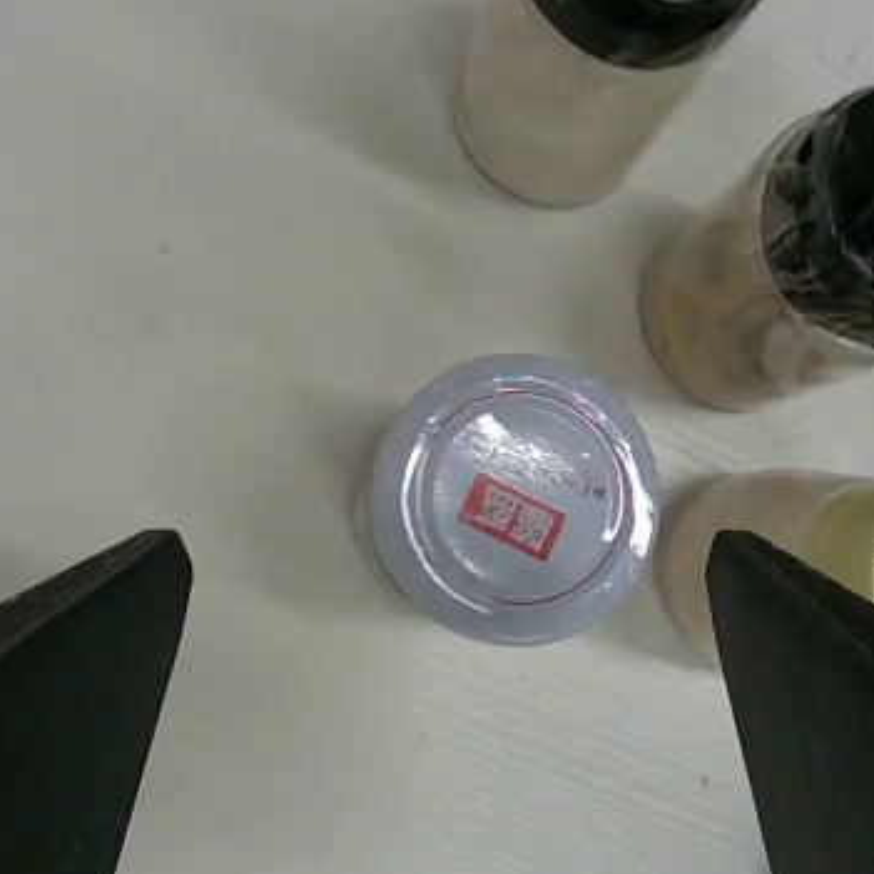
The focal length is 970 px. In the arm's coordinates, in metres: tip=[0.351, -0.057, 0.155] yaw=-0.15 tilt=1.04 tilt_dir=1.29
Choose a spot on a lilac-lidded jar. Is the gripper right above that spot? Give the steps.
Lilac-lidded jar: at (514, 499)
Where the gripper would land: (402, 563)
Offset right in the picture ≈ 0.023 m
Offset up in the picture ≈ 0.013 m
Picture right, in the arm's axes = (cos(yaw), sin(yaw)) = (cos(-0.15), sin(-0.15)) = (0.989, -0.149)
Picture up, in the arm's axes = (-sin(yaw), cos(yaw)) = (0.149, 0.989)
Move = offset right × picture right + offset up × picture up = 0.023 × (0.989, -0.149) + 0.013 × (0.149, 0.989) = (0.025, 0.009) m
Goal = tip + move = (0.351, -0.057) + (0.025, 0.009) = (0.376, -0.048) m
Length of the move = √(0.025² + 0.009²) = 0.027 m
Lined up (within 0.02 m)? 0.027 ≥ 0.02, so no
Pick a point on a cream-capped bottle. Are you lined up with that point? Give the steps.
Cream-capped bottle: at (867, 571)
Where the gripper would land: (402, 563)
Offset right in the picture ≈ 0.096 m
Offset up in the picture ≈ -0.003 m
Picture right, in the arm's axes = (cos(yaw), sin(yaw)) = (cos(-0.15), sin(-0.15)) = (0.989, -0.149)
Picture up, in the arm's axes = (-sin(yaw), cos(yaw)) = (0.149, 0.989)
Move = offset right × picture right + offset up × picture up = 0.096 × (0.989, -0.149) + (-0.003) × (0.149, 0.989) = (0.094, -0.017) m
Goal = tip + move = (0.351, -0.057) + (0.094, -0.017) = (0.445, -0.074) m
Length of the move = √(0.094² + (-0.017)²) = 0.096 m
Lined up (within 0.02 m)? 0.096 ≥ 0.02, so no
